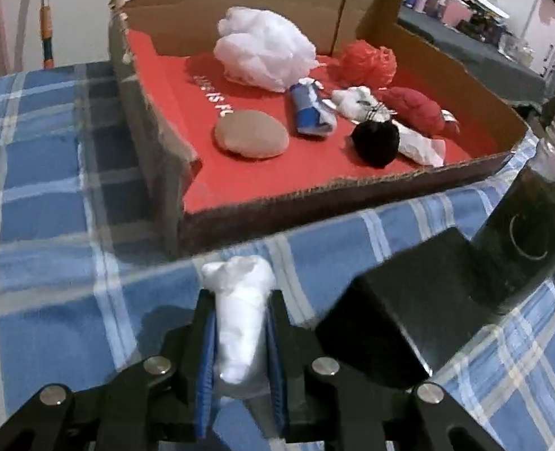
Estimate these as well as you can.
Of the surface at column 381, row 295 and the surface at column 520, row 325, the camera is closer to the surface at column 381, row 295.
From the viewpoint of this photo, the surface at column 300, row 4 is 14.0 inches away.
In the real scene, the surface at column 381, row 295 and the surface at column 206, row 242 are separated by 3.6 inches, point to point.
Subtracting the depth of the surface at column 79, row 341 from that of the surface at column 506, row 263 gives 1.7 inches.
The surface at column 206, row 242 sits 6.5 inches from the camera.
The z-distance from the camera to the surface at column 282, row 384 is 3.0 inches.
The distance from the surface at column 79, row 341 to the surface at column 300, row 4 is 16.1 inches.
